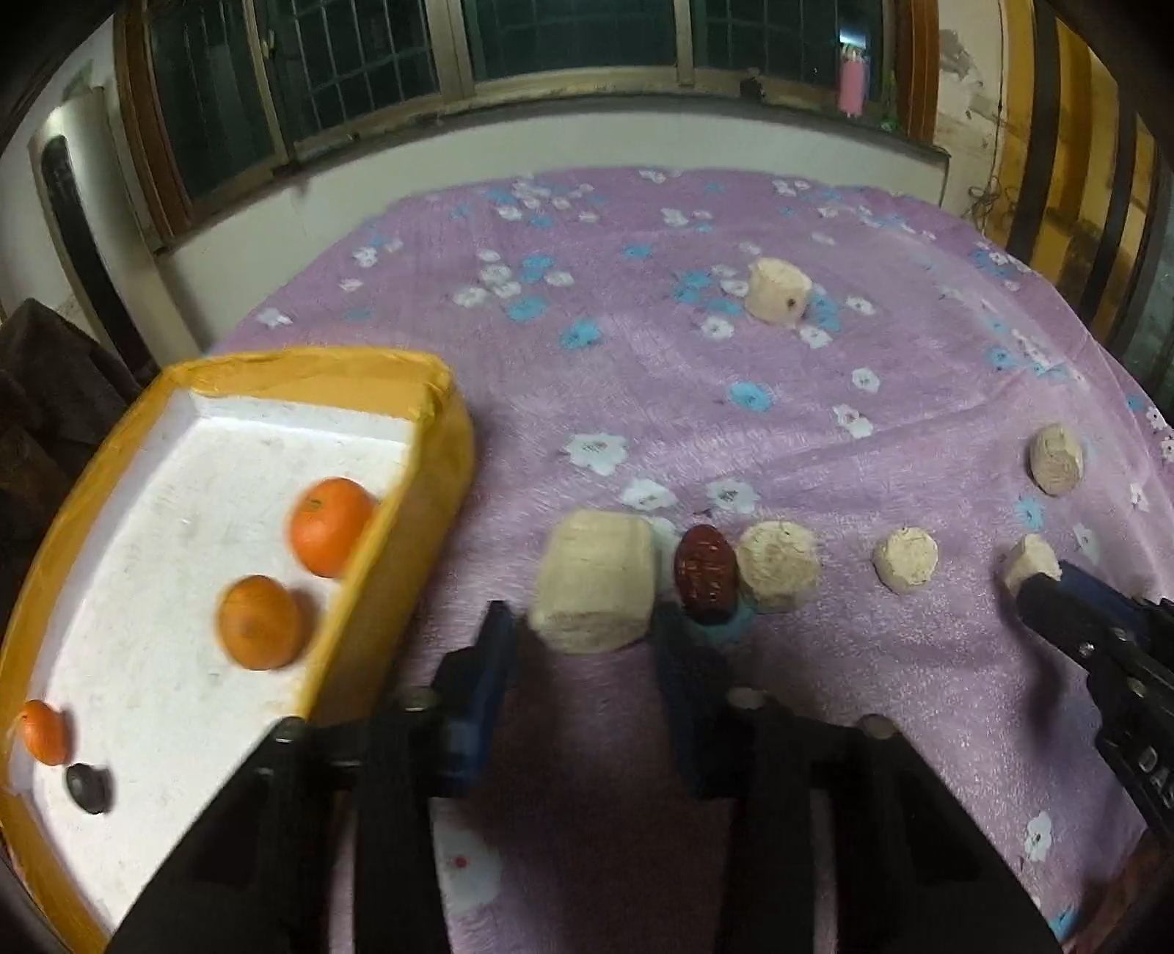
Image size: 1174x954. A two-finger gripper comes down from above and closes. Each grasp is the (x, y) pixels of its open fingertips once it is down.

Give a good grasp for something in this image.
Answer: [[244, 702], [310, 570]]

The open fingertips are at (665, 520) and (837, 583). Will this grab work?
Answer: Yes

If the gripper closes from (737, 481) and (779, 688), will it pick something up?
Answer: Yes

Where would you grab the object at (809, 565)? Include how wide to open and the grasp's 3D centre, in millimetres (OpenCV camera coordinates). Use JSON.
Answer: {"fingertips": [[718, 506], [762, 653]], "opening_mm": 52, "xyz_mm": [47, 23, 129]}

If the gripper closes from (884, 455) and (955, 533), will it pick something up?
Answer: No

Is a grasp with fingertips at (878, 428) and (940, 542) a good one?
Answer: No

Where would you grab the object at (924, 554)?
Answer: [[858, 522], [938, 611]]

